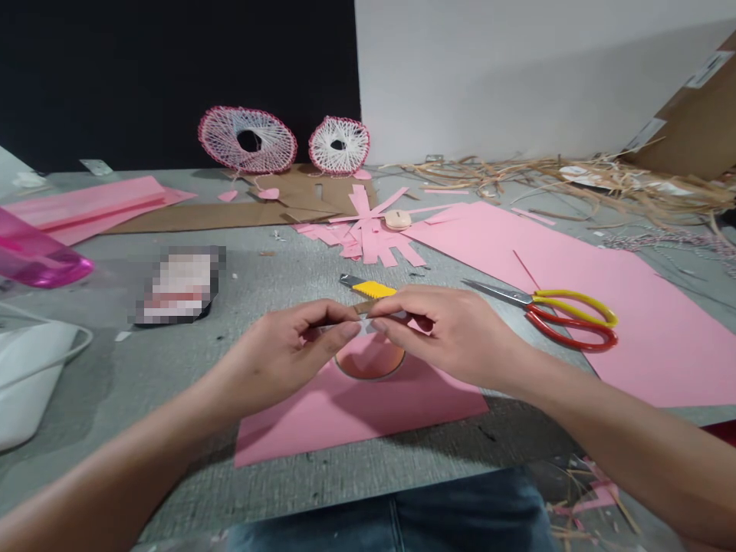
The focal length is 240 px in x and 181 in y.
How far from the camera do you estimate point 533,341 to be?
0.28 metres

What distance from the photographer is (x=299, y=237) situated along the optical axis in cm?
45.1

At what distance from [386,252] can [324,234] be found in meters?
0.13

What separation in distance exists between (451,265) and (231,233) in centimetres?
39.7

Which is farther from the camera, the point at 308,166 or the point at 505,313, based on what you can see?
the point at 308,166

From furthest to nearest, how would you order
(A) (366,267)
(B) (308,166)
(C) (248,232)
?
(B) (308,166) > (C) (248,232) > (A) (366,267)

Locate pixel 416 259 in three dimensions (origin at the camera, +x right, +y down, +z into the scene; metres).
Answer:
(0.083, -0.036, 0.390)

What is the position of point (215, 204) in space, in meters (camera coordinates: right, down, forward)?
(-0.317, -0.203, 0.549)

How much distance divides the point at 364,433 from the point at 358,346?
0.340 feet

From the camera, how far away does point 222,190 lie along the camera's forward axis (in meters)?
0.59

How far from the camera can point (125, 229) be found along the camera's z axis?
1.564 feet

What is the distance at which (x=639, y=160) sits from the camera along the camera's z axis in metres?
0.67

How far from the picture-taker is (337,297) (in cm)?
34.2

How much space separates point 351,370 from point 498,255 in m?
0.33

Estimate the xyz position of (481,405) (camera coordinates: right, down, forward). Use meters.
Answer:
(0.114, 0.170, 0.230)

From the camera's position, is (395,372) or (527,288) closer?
(395,372)

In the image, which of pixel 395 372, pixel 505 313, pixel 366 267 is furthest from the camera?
pixel 366 267

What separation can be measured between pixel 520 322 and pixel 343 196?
1.566ft

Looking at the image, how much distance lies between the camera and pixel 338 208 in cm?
50.3

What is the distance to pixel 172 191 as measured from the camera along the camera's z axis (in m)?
0.59

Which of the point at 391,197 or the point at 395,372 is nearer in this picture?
the point at 395,372

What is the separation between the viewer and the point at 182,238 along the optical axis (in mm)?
453

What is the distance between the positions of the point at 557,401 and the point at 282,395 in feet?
0.57
